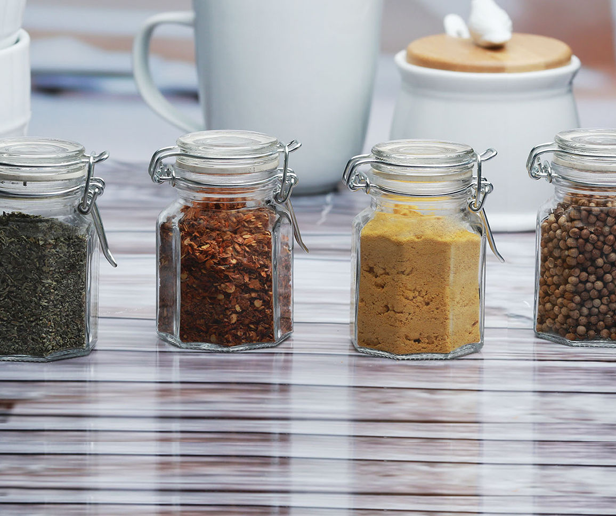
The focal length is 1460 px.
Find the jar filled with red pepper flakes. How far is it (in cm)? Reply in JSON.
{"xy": [226, 241], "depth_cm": 55.8}
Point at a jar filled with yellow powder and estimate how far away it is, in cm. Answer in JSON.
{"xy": [419, 251], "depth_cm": 55.2}
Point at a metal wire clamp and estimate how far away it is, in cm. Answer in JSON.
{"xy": [473, 202], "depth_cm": 57.0}
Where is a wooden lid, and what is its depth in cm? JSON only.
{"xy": [489, 58], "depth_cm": 71.1}
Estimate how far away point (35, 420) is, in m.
0.520
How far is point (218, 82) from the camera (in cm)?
75.7
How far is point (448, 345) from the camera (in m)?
0.562
